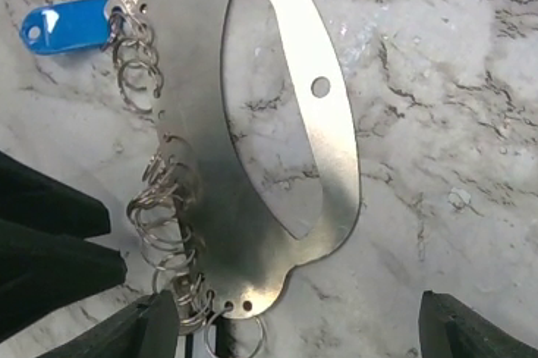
(1) Please work out how wide the blue key is. Give it in centimetres.
Solution: 2.1
(2) What's the range from the camera to the blue key? Give it in centimetres.
Solution: 25.5
